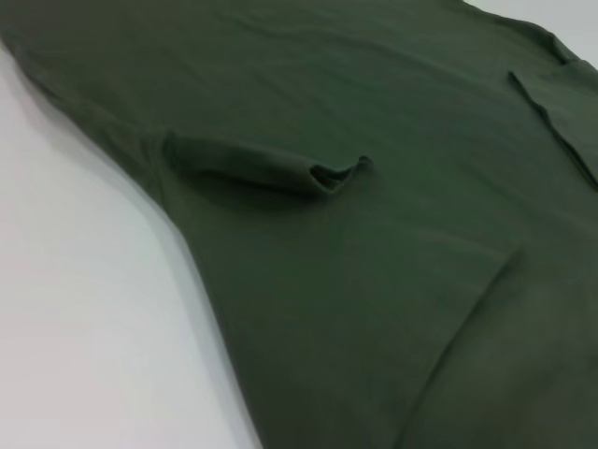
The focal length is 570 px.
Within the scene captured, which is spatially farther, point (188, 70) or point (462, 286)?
point (188, 70)

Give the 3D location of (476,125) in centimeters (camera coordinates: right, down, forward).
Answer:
(13.9, -7.8, 43.4)

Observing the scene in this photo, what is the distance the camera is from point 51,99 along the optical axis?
378 millimetres

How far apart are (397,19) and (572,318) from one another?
1.369 feet

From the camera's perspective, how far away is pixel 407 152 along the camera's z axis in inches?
15.28

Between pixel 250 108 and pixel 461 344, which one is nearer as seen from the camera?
pixel 461 344

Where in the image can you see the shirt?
(391, 235)

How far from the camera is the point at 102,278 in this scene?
26.0 centimetres

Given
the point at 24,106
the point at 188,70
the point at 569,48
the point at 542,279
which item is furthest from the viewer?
the point at 569,48

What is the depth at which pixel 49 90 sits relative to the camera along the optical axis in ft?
1.26

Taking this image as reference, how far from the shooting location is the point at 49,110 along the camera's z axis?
0.37m

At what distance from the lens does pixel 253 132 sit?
0.38 metres

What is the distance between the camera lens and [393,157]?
38.0 centimetres

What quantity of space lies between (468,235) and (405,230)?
0.04 meters

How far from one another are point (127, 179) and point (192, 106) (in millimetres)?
96

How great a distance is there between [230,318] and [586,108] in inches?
15.09

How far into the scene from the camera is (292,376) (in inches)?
9.11

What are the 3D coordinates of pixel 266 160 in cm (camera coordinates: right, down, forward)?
(-1.4, -3.7, 30.8)
